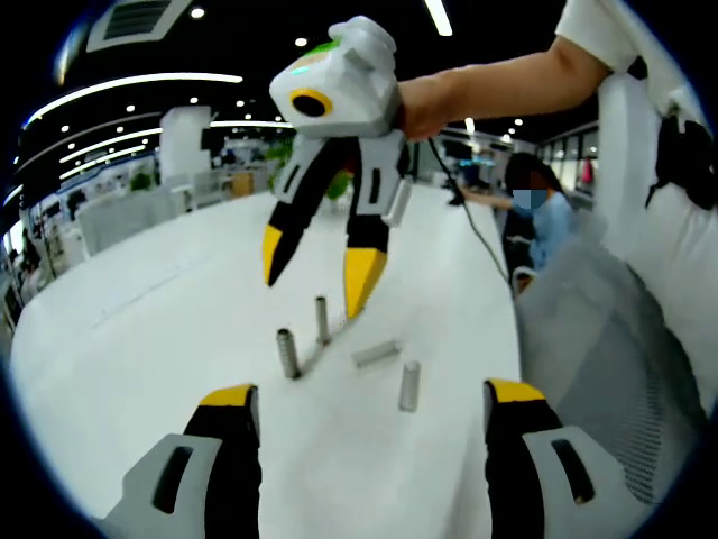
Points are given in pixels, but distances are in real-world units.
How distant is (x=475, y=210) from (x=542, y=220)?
1.105ft

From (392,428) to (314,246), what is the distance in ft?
1.34

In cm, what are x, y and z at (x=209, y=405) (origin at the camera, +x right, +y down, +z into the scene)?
(-6.1, 5.1, 6.7)

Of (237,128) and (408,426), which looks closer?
(408,426)

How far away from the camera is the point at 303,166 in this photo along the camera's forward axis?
0.563ft

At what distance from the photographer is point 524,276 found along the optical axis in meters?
0.89

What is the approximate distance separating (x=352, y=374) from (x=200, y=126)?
596.8cm

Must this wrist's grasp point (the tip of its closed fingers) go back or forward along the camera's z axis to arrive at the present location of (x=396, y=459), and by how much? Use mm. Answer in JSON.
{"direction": "forward", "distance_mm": 25}

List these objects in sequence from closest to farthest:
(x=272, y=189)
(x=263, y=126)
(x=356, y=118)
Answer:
1. (x=356, y=118)
2. (x=272, y=189)
3. (x=263, y=126)

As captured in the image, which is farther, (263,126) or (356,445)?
(263,126)

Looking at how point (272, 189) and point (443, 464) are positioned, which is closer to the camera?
point (443, 464)

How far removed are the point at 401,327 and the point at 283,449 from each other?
194 mm

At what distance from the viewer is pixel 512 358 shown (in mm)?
233

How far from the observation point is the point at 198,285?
0.33 m

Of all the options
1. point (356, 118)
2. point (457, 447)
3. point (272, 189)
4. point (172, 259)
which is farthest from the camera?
point (272, 189)

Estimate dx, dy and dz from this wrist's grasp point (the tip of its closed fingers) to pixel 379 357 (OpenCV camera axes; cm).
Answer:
(1.0, 2.7, 12.2)

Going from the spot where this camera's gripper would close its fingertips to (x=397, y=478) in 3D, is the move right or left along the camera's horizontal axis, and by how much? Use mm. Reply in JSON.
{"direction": "right", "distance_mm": 19}

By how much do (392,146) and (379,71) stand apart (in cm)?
5.5

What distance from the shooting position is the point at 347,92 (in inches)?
4.18

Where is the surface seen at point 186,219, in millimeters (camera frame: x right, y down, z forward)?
(-722, -223, 736)

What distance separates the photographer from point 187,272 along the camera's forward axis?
0.37 metres

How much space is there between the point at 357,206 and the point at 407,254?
34.9 cm

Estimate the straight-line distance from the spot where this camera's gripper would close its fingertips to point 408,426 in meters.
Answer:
0.09

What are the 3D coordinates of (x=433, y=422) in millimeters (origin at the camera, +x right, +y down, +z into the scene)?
(57, 126, 170)

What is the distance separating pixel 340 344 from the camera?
0.835 feet

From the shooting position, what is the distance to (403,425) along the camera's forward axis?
6.68 inches

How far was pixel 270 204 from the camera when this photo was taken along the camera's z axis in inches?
34.80
